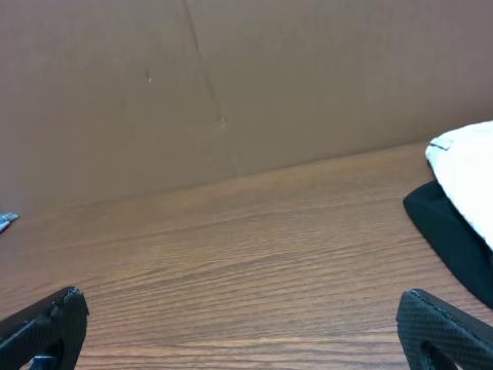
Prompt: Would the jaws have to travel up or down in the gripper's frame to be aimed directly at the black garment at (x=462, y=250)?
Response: The gripper should go down.

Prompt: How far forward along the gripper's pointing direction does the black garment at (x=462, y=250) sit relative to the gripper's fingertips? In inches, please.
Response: Still 7.8 in.

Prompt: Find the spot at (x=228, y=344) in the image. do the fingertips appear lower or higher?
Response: The fingertips are higher in the image.

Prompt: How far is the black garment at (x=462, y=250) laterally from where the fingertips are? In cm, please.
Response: Maybe 21.6 cm to the right.

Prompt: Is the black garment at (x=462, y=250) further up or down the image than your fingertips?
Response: The black garment at (x=462, y=250) is further up in the image.

